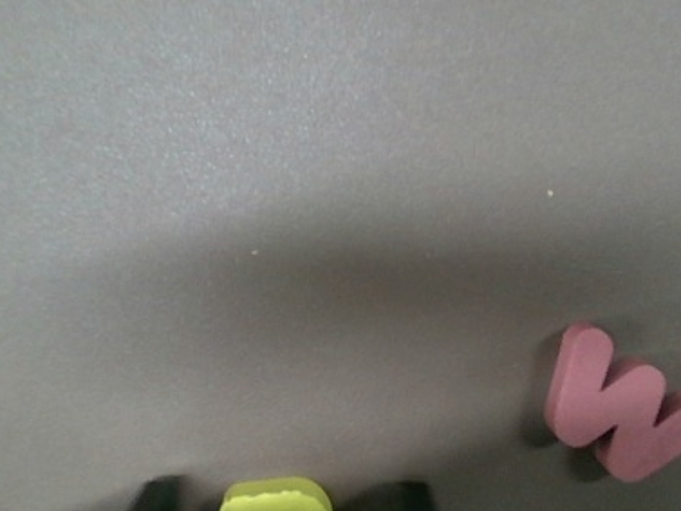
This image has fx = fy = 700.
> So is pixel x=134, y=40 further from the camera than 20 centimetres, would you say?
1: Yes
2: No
2
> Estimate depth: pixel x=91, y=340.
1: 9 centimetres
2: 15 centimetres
2
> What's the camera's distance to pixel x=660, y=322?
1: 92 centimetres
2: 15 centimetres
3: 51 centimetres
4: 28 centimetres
2
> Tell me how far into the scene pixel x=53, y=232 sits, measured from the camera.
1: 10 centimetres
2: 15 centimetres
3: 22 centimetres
2
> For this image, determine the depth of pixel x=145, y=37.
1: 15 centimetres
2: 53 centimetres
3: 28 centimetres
1
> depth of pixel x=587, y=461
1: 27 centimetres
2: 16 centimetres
2
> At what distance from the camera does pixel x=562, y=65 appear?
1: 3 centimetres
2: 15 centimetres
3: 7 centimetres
2
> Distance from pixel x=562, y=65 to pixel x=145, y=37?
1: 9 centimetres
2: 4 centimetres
1
